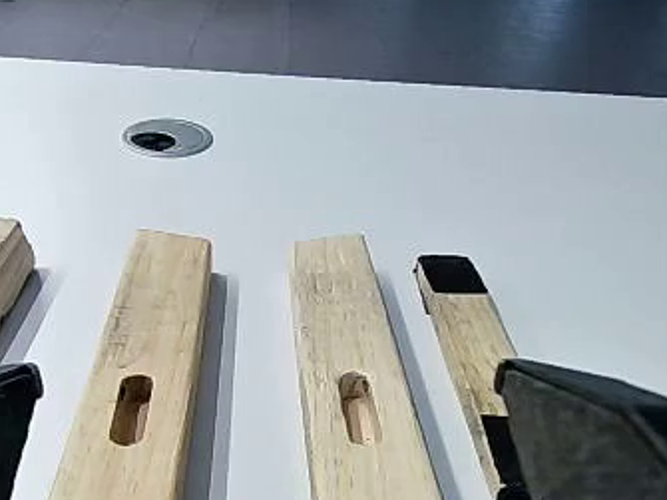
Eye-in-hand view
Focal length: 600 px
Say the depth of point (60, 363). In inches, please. About 9 inches.
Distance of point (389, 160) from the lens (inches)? Point (389, 160) sits about 16 inches away.
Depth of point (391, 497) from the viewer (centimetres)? It's 17 centimetres away.
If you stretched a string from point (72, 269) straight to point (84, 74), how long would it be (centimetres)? It comes to 26 centimetres.
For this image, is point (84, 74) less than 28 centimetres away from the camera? No.
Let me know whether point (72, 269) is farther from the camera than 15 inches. No.
